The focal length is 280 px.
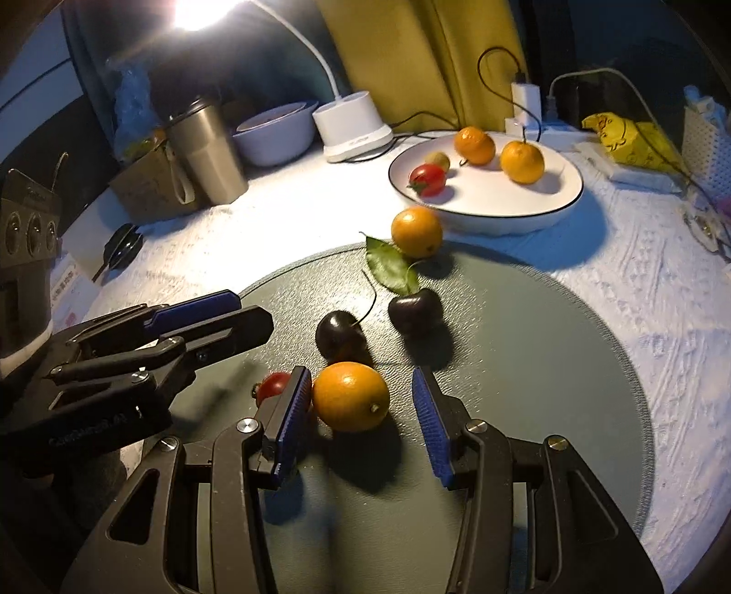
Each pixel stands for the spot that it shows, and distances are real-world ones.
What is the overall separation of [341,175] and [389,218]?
13.2cm

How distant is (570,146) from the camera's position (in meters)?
0.25

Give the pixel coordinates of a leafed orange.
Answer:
(417, 231)

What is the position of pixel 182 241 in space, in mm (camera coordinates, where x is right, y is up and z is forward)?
(-249, 80, 328)

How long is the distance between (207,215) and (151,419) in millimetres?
370

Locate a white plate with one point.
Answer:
(494, 201)

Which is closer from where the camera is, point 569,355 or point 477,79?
point 569,355

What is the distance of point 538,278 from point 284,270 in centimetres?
18.8

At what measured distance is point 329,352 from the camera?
144 mm

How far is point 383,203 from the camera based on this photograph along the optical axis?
254 millimetres

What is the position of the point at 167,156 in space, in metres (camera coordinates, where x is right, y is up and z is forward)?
(-0.273, 0.201, 0.287)

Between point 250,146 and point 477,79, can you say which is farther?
point 250,146

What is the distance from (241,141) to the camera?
13.34 inches

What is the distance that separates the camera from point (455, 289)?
0.543 feet

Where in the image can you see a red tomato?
[273,387]

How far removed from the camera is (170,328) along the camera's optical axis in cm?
12.9

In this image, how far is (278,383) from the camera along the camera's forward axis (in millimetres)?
126

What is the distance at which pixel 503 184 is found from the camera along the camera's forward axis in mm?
222

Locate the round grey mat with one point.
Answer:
(548, 366)

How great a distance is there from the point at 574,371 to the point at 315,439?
0.448 ft

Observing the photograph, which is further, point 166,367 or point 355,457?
point 355,457

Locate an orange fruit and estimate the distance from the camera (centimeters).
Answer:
(351, 396), 10.2 centimeters
